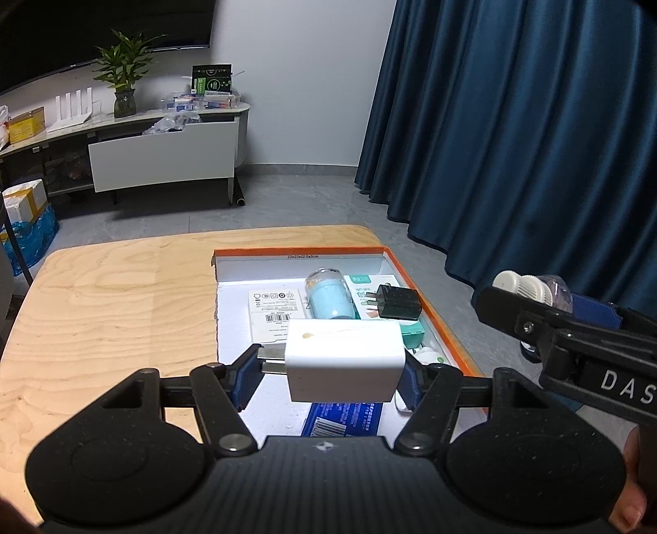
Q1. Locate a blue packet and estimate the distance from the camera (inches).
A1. 345,419, 7.4 in

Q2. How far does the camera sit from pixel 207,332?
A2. 10.5 in.

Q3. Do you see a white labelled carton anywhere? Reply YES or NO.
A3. YES.

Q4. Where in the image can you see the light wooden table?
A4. 103,308

